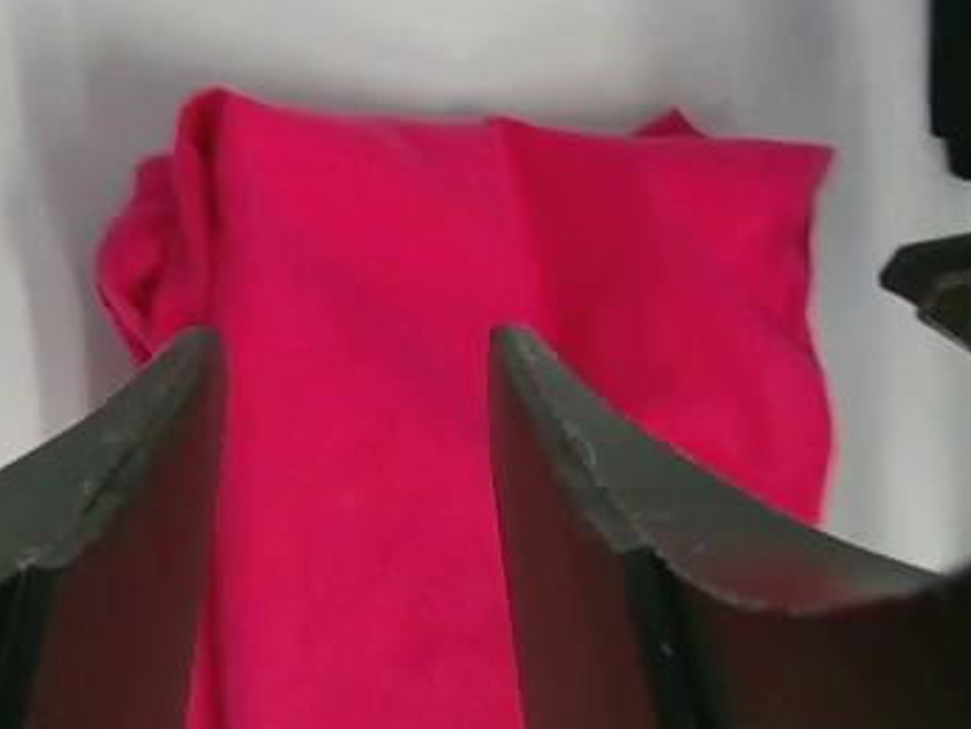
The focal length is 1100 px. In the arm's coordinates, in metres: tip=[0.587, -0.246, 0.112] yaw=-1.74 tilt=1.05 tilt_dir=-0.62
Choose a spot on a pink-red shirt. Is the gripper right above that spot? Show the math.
Pink-red shirt: at (538, 274)
Going straight down, the gripper lands at: (117, 304)
Gap right in the image: about 0.118 m
Gap up in the image: about 0.001 m
Image right, in the arm's axes = (cos(yaw), sin(yaw)) = (cos(-1.74), sin(-1.74)) = (-0.168, -0.986)
Image up, in the arm's axes = (-sin(yaw), cos(yaw)) = (0.986, -0.168)
Move = gap right * image right + gap up * image up = 0.118 * (-0.168, -0.986) + 0.001 * (0.986, -0.168) = (-0.019, -0.117) m
Goal = tip + move = (0.587, -0.246) + (-0.019, -0.117) = (0.568, -0.363) m
Distance to move = sqrt((-0.019)^2 + (-0.117)^2) = 0.119 m
Lined up (within 0.02 m)? 0.119 >= 0.02, so no
